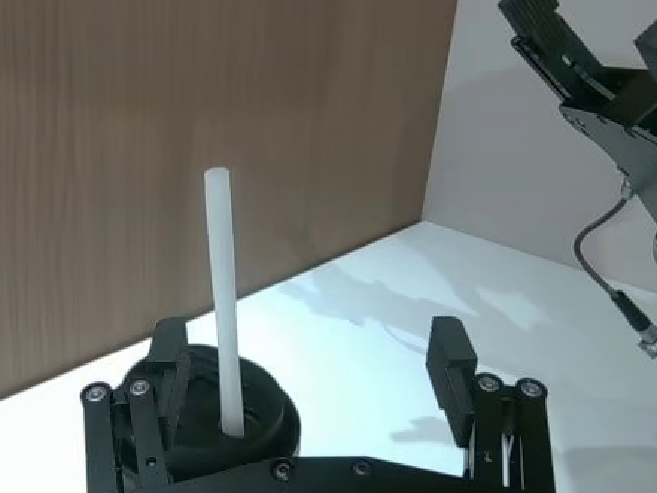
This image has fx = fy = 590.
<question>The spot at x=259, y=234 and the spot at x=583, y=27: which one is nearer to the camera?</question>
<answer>The spot at x=259, y=234</answer>
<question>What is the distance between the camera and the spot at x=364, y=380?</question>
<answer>48.0 cm</answer>
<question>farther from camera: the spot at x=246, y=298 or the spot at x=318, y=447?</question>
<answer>The spot at x=246, y=298</answer>
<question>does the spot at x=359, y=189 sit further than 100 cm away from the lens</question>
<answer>No</answer>
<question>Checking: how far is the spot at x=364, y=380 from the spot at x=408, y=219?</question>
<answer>42.4 cm</answer>
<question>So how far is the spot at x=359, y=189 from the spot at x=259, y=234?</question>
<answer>18.3 cm</answer>
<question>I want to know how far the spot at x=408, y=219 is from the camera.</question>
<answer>86.8 cm</answer>
